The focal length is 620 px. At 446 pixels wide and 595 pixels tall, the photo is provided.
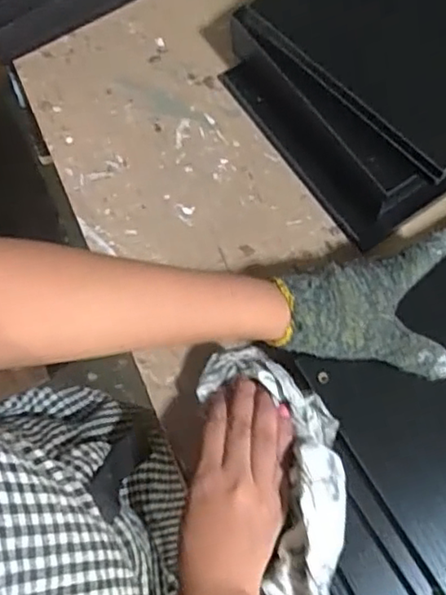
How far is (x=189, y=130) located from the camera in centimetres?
62.6

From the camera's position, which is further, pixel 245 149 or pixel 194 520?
pixel 245 149

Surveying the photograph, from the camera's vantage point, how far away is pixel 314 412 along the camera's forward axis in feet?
1.51

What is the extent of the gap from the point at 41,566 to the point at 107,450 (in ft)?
0.75

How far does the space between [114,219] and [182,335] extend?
0.21 meters

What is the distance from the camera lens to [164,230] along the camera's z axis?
23.31 inches

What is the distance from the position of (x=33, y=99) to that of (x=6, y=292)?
0.34 meters

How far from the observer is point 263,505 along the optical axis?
426 millimetres

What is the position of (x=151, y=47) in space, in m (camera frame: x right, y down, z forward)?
(-0.072, -0.251, 0.655)

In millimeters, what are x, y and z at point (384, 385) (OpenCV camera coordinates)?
(134, 74, 508)

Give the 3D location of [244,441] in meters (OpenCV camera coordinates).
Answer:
(0.016, 0.105, 0.446)

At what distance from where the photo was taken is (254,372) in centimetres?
47.0

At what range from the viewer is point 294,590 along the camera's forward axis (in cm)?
44.2

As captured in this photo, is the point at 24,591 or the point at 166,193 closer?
the point at 24,591

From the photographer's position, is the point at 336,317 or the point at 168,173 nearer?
the point at 336,317

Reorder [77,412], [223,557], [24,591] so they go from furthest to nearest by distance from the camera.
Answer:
1. [77,412]
2. [223,557]
3. [24,591]

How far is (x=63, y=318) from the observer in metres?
0.39

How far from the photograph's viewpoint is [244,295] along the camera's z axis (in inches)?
16.61

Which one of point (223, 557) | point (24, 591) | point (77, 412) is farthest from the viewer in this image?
point (77, 412)

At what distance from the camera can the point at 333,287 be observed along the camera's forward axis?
1.463 ft

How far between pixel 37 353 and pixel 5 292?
1.75 inches

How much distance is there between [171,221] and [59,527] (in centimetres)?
35.1

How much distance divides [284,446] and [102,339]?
15.6 cm
